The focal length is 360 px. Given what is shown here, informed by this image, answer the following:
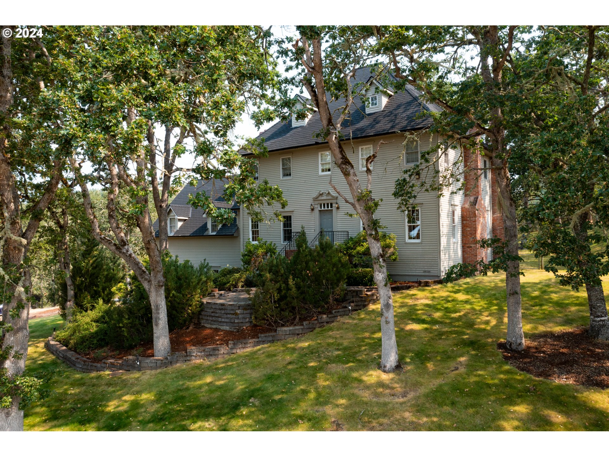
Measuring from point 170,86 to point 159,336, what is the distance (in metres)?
7.31

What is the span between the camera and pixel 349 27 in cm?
920

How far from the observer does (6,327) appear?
609 centimetres

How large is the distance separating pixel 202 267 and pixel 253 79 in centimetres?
810

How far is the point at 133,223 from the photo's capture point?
12320 mm

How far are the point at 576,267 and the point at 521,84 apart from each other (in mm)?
4748

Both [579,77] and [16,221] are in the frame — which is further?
[579,77]

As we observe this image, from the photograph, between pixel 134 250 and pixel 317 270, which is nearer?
pixel 317 270

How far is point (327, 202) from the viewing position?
18.3 m

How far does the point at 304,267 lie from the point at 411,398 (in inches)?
233

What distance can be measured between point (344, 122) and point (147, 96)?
12755 mm

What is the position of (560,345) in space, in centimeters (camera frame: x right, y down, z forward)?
(655, 298, 915)

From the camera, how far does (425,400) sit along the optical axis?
7105mm

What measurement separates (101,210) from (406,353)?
42.8 meters

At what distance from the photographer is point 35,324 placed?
63.5 ft

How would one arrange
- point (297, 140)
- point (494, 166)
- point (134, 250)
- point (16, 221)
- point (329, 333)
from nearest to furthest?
point (16, 221)
point (494, 166)
point (329, 333)
point (297, 140)
point (134, 250)

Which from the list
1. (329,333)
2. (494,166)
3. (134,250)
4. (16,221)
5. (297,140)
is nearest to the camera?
(16,221)

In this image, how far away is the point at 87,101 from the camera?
21.4 ft

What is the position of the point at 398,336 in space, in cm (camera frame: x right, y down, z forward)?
(277, 318, 1055)

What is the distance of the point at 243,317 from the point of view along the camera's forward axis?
41.7 ft

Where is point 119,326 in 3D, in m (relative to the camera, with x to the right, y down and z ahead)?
(-6.24, 3.29, 12.07)

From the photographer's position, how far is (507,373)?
795 centimetres

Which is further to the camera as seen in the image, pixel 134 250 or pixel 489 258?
pixel 134 250
